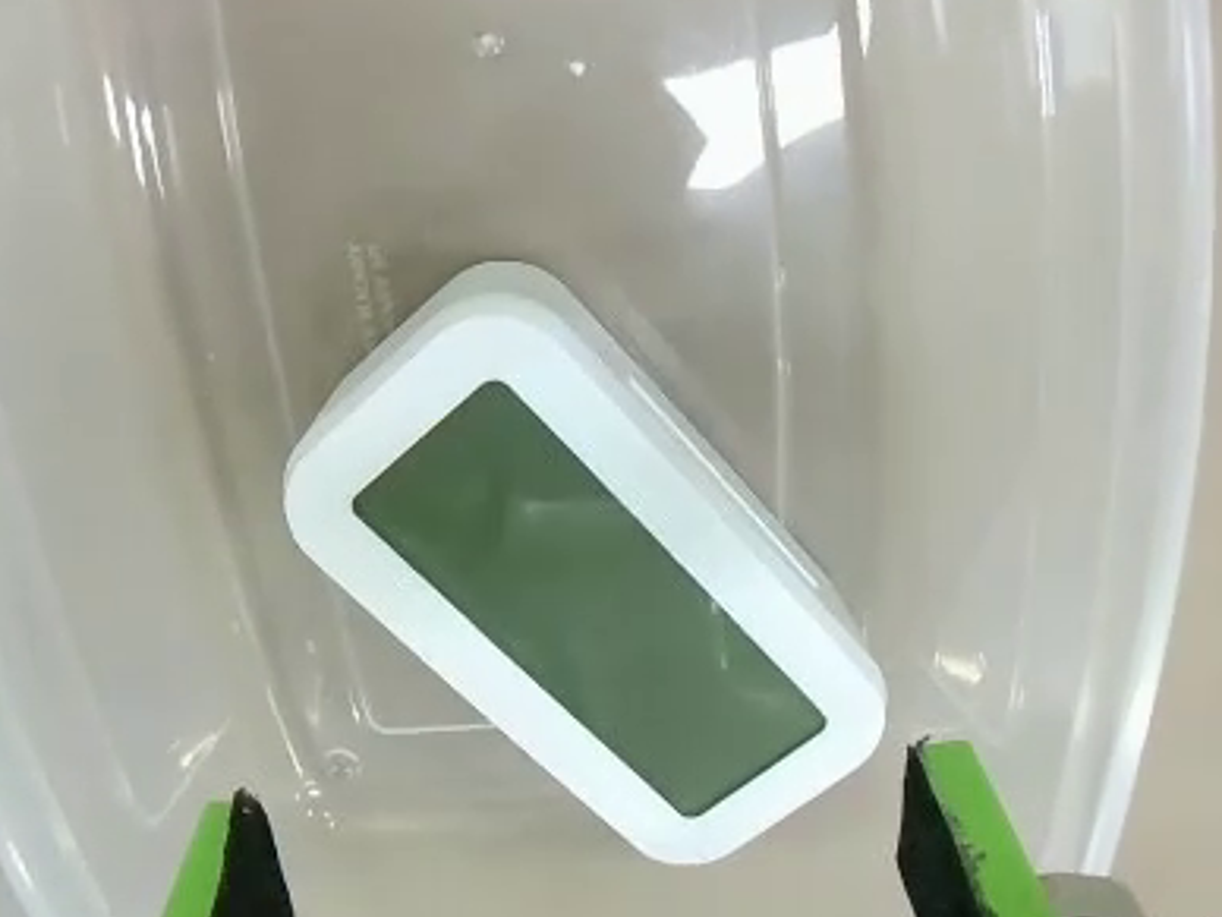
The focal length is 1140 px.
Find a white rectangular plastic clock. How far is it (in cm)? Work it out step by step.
Pixel: (496, 486)
Opposite edges: (463, 699), (720, 462)
Span in pixels = √((720 − 463)² + (699 − 462)²) = 350 px
Physical span ≈ 7.4 cm
Distance = focal length × physical span ÷ span in pixels = 1140 × 7.4 ÷ 350 = 24.1 cm
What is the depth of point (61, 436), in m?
0.220
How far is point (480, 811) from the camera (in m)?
0.313
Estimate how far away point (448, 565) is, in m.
0.228
